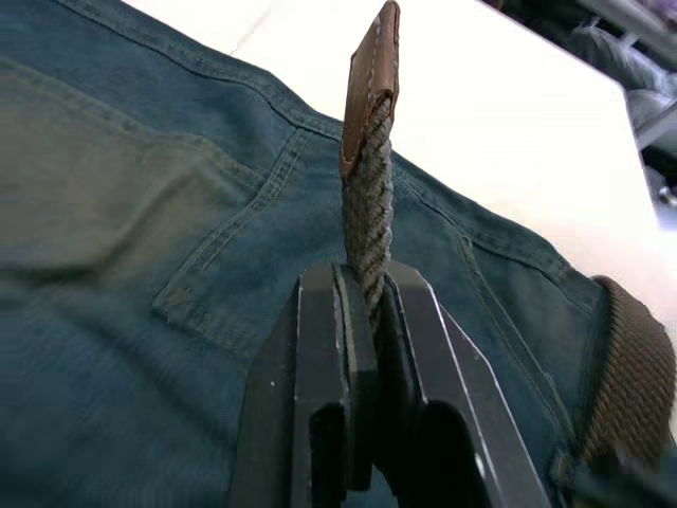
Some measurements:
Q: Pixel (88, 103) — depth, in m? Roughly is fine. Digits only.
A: 0.24
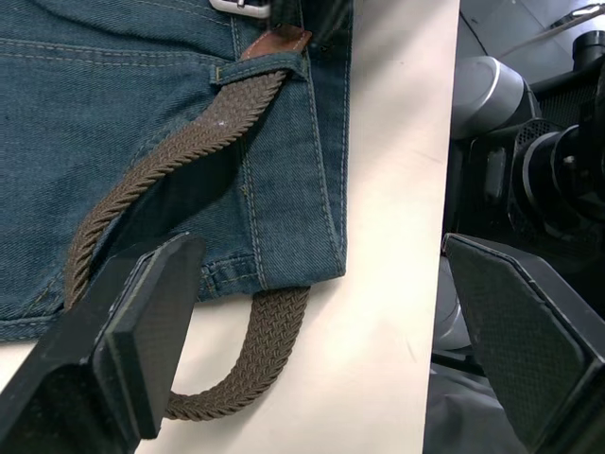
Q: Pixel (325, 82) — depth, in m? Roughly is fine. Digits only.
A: 0.20
